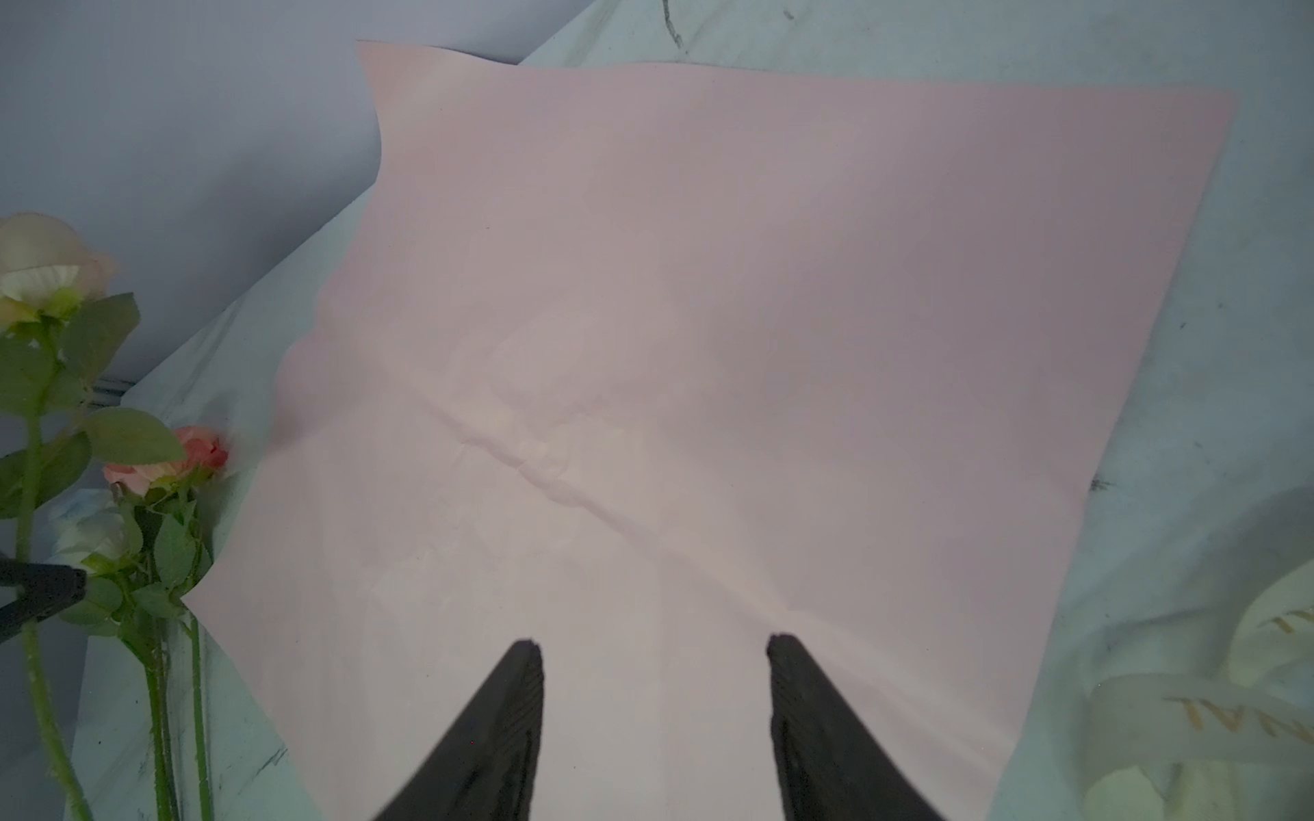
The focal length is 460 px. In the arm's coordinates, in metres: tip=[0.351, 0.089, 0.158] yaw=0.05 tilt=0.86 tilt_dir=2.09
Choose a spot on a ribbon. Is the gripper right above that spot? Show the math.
Ribbon: pixel (1165, 699)
Where the gripper would land: (784, 590)
Offset right in the image ≈ 0.122 m
Offset up in the image ≈ -0.026 m
Image right, in the arm's axes = (cos(yaw), sin(yaw)) = (cos(0.05), sin(0.05)) = (0.999, 0.050)
Image up, in the arm's axes = (-sin(yaw), cos(yaw)) = (-0.050, 0.999)
Move = offset right * image right + offset up * image up = 0.122 * (0.999, 0.050) + (-0.026) * (-0.050, 0.999) = (0.123, -0.020) m
Target = tip + move = (0.351, 0.089) + (0.123, -0.020) = (0.474, 0.069) m
Distance to move = sqrt(0.123^2 + (-0.020)^2) = 0.125 m
Lined up (within 0.02 m)? 0.125 >= 0.02, so no
